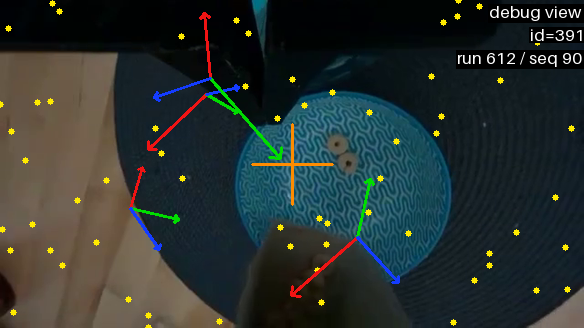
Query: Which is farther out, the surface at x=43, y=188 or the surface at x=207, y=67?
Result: For the surface at x=43, y=188 versus the surface at x=207, y=67, the deeper object is the surface at x=43, y=188.
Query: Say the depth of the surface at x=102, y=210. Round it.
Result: Looking through the camera, the surface at x=102, y=210 is about 29 centimetres away.
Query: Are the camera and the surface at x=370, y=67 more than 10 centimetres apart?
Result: Yes
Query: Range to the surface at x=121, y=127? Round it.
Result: By my estimate, the surface at x=121, y=127 is 25 centimetres from the camera.
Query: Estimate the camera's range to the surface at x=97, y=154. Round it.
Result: The surface at x=97, y=154 lies at roughly 27 centimetres from the camera.
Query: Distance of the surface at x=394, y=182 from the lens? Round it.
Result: The distance from the camera to the surface at x=394, y=182 is 18 centimetres.
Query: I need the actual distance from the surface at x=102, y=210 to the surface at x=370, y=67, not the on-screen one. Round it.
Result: The straight-line distance between the surface at x=102, y=210 and the surface at x=370, y=67 is 28 centimetres.
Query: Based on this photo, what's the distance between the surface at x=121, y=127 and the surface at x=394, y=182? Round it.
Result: The surface at x=394, y=182 lies at a distance from the surface at x=121, y=127 of about 22 centimetres.
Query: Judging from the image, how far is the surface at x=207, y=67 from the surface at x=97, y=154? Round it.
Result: The direct distance between the surface at x=207, y=67 and the surface at x=97, y=154 works out to 26 centimetres.
